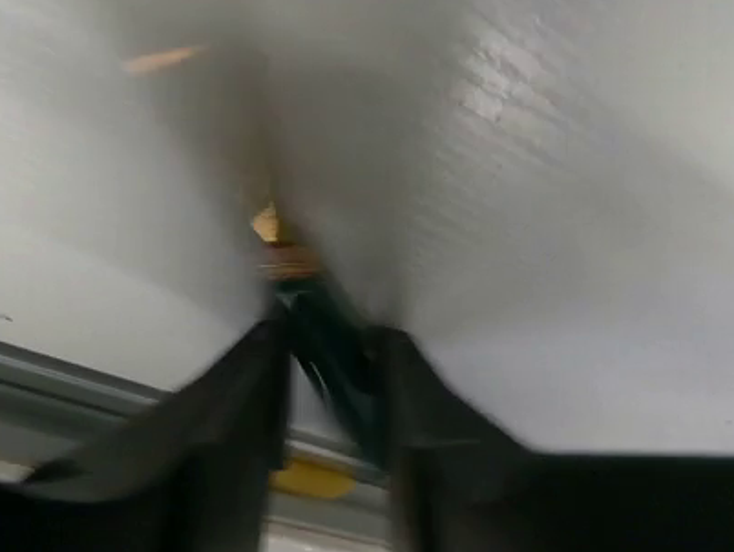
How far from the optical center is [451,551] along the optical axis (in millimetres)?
48

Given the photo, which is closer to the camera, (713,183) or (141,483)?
(141,483)

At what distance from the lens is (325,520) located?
0.218 m

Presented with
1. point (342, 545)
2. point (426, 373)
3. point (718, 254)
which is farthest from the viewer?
point (342, 545)

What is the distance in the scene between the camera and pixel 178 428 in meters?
0.089

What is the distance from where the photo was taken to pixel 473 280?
139 mm

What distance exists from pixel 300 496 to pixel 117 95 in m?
0.138

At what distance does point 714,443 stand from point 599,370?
5.7 centimetres

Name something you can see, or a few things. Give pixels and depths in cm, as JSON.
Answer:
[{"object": "thin dark-green utensil handle", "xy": [342, 362], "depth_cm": 14.8}]

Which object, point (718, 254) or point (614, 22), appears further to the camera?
point (718, 254)

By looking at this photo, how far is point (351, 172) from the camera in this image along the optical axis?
116 mm

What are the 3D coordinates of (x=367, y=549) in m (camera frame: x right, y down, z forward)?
(0.000, 0.088, 0.232)

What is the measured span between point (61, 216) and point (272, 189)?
0.037m

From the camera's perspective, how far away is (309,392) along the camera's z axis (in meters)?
0.165

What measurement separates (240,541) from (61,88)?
2.76 inches

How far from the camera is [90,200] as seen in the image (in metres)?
0.118

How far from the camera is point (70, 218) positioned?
12.1 cm

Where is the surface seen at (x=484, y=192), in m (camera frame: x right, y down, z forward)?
(0.020, -0.014, 0.121)
